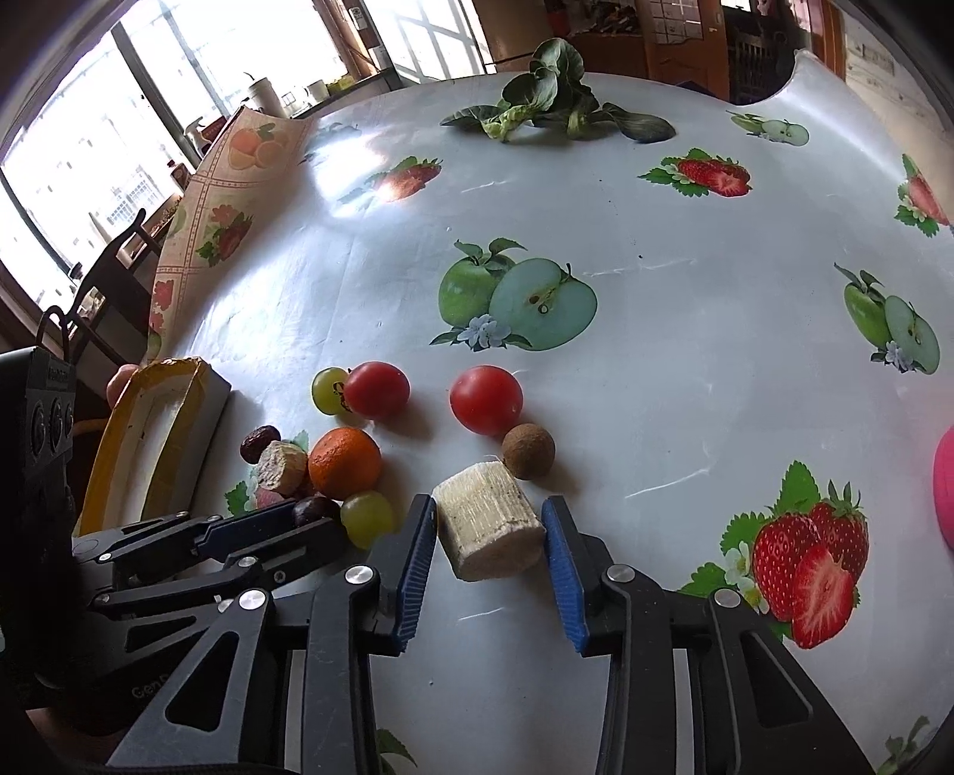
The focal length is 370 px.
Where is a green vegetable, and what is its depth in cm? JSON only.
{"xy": [531, 98], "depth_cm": 25.5}
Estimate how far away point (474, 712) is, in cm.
10.3
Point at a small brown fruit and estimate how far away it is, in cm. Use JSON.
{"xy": [528, 445], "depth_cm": 13.8}
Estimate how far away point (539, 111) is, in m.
0.240
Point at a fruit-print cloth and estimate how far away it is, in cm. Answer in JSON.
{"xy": [256, 149], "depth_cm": 32.9}
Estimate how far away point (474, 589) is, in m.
0.131
